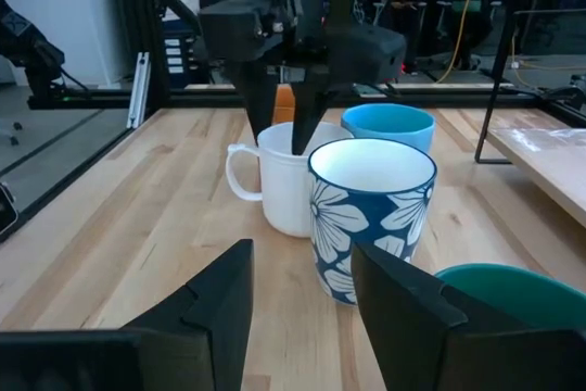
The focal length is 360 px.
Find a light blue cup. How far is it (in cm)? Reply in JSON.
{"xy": [390, 124], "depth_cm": 38.1}
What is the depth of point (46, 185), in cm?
42.7
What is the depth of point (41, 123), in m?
2.503
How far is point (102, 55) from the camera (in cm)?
341.2
